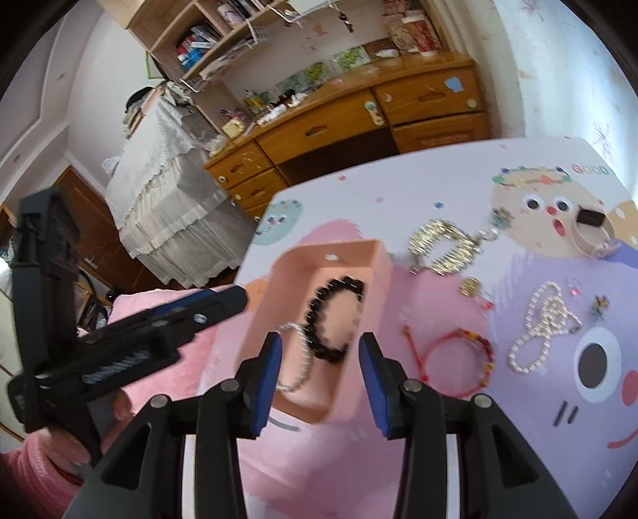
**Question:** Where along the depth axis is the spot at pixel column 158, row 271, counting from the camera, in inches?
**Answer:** 77.8 in

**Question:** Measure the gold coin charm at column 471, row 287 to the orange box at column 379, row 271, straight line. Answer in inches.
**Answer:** 3.6 in

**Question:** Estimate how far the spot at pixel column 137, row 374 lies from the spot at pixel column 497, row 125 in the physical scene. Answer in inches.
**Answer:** 34.6 in

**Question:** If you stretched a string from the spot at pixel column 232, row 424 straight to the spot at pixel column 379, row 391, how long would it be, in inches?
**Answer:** 2.0 in

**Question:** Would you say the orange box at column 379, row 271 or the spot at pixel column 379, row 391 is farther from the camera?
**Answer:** the orange box at column 379, row 271

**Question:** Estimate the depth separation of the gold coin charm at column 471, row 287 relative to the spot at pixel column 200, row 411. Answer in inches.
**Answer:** 5.4 in

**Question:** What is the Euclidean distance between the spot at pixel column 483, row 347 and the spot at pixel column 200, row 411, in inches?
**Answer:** 8.1 in

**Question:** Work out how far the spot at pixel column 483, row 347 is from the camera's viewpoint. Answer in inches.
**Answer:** 6.6 in

